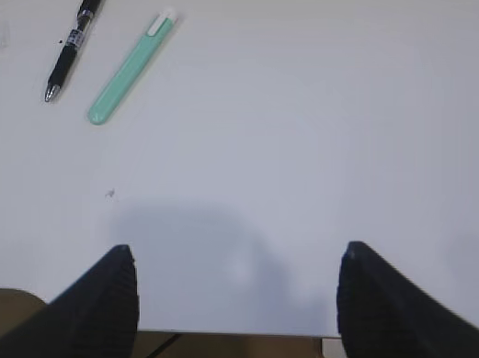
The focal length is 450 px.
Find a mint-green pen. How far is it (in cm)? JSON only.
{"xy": [105, 106], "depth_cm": 36.9}
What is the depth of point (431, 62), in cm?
38.2
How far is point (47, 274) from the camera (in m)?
0.32
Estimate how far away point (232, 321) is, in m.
0.30
